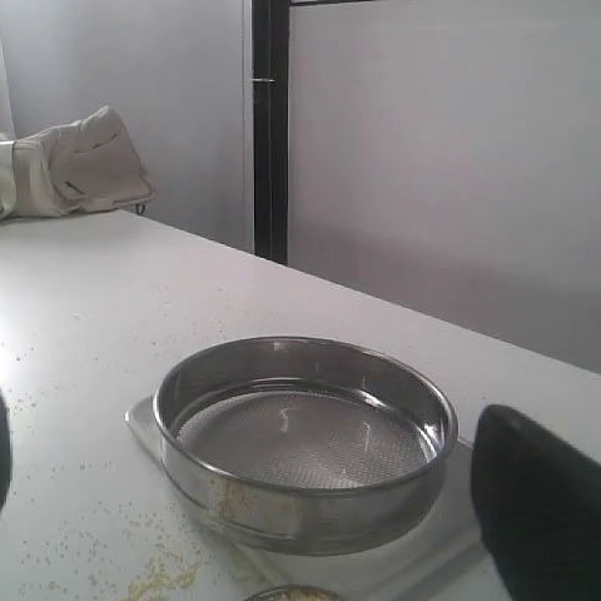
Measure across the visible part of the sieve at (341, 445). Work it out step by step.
True size ~ 19.2 cm
Edge pixels: (162, 445), (452, 445)
Apparent size = 452 - 162 = 290 px
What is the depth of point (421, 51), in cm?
115.7
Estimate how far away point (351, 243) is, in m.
1.404
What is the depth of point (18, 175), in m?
1.177
